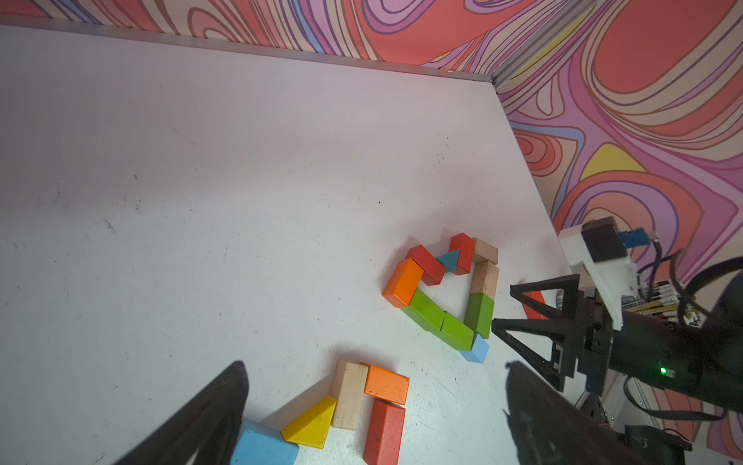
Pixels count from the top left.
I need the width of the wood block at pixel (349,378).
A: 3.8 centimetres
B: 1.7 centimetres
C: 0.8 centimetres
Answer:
A
